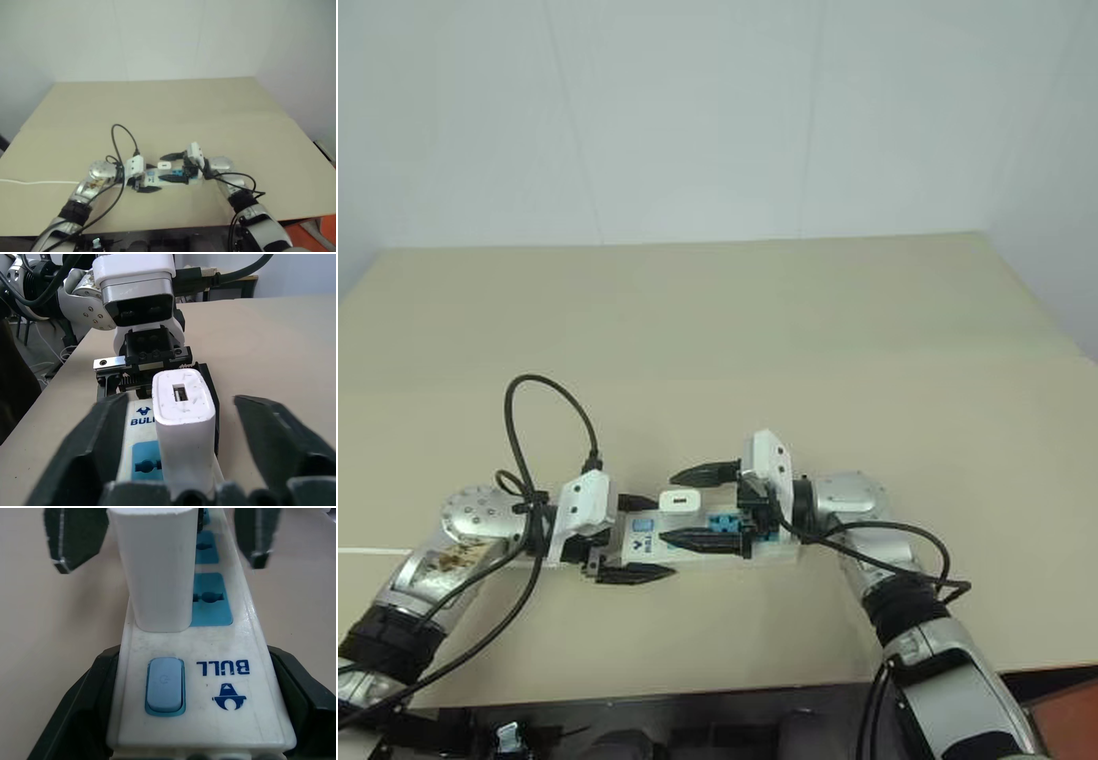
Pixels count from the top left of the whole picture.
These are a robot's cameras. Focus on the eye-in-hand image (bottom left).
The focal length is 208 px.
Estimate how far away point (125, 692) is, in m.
0.07
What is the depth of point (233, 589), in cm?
9.3
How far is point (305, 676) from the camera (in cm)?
6.7
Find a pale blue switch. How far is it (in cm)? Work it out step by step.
Pixel: (165, 686)
Edge pixels: (165, 657), (165, 715)
Apparent size = 715 - 657 = 58 px
Real size: about 1.9 cm
Distance from the camera = focal length * real size / apparent size = 208 * 1.9 / 58 = 6.8 cm
